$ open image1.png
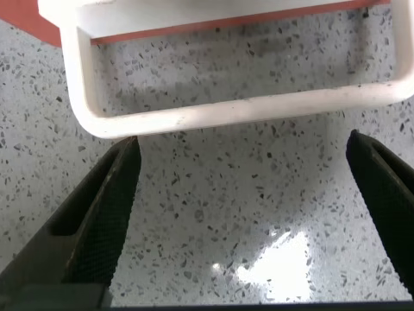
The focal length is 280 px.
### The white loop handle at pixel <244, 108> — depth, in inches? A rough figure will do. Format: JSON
{"result_in": 4}

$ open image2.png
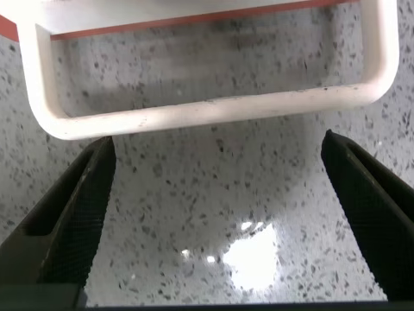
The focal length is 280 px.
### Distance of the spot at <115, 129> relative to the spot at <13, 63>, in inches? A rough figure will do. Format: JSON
{"result_in": 4}

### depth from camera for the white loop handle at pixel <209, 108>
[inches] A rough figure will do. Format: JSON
{"result_in": 4}

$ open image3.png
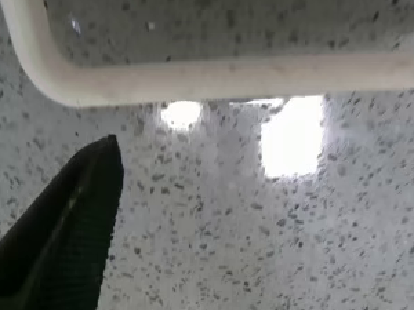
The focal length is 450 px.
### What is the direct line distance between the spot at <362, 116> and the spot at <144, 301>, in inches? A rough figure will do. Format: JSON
{"result_in": 5}

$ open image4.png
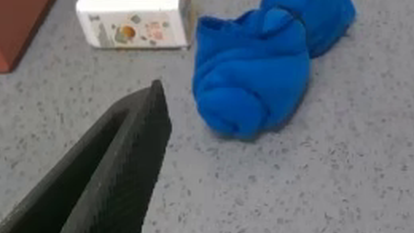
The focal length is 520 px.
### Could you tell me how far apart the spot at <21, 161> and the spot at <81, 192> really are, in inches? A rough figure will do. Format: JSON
{"result_in": 11}

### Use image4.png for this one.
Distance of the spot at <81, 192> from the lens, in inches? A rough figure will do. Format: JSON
{"result_in": 4}

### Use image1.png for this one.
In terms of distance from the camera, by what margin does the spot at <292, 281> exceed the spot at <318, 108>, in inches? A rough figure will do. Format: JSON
{"result_in": 2}

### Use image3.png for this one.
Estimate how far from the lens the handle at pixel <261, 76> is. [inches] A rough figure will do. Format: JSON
{"result_in": 5}

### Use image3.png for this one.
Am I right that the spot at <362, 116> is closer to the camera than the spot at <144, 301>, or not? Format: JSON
{"result": true}

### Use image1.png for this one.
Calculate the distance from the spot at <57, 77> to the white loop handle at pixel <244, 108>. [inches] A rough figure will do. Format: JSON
{"result_in": 5}

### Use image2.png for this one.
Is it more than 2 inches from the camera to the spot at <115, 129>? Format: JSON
{"result": true}

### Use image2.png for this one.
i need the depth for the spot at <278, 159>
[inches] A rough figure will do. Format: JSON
{"result_in": 6}

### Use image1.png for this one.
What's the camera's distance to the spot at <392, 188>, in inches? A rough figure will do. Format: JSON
{"result_in": 3}

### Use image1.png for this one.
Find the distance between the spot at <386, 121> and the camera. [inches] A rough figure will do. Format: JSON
{"result_in": 6}

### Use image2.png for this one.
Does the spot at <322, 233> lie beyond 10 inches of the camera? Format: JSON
{"result": false}

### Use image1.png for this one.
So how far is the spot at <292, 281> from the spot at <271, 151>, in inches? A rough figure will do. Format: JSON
{"result_in": 3}

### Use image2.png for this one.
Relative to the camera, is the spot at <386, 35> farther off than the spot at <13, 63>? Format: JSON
{"result": false}

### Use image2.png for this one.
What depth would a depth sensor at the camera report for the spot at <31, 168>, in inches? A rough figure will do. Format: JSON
{"result_in": 6}

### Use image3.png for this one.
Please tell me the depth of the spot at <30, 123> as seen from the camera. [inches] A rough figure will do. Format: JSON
{"result_in": 7}

